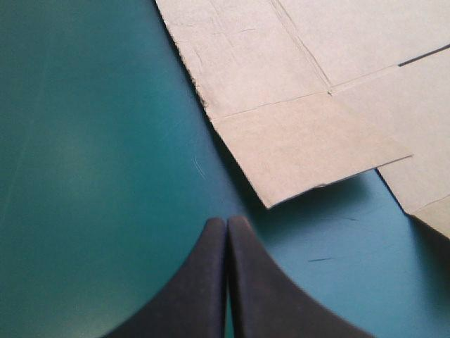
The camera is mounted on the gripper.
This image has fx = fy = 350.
How far is it from the fingertips to the brown box at <302, 141>?
A: 0.495 meters B: 0.069 meters C: 0.134 meters D: 0.257 meters
Answer:
C
